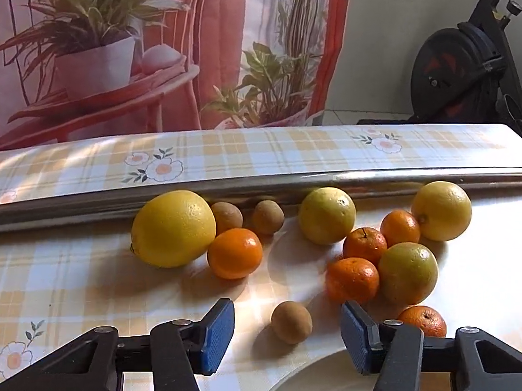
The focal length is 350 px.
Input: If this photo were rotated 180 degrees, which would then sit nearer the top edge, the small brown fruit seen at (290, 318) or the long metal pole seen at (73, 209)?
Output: The small brown fruit.
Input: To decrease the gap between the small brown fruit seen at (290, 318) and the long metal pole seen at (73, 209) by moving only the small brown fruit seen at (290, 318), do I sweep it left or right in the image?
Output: Left.
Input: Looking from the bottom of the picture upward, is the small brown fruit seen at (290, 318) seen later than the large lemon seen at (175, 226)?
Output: No.
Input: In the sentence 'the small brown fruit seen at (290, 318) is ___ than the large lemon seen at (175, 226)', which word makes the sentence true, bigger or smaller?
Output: Smaller.
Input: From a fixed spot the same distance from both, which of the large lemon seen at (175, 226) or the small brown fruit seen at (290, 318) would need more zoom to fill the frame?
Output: The small brown fruit.
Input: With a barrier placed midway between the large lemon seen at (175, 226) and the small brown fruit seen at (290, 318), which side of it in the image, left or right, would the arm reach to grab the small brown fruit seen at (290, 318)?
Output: Right.
